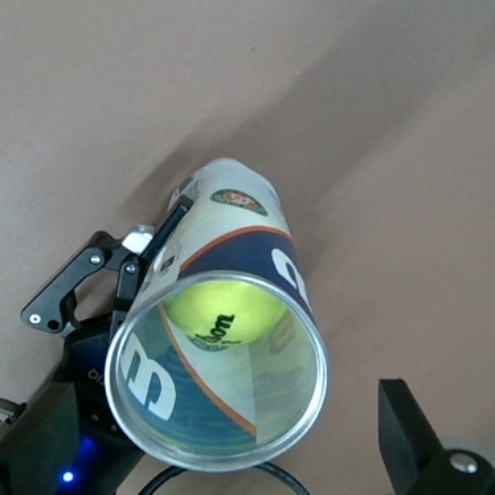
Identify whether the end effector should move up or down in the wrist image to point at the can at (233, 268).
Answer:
Up
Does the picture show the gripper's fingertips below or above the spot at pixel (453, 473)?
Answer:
Above
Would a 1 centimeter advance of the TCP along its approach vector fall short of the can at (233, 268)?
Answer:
Yes
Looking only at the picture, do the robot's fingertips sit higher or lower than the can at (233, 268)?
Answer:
Lower
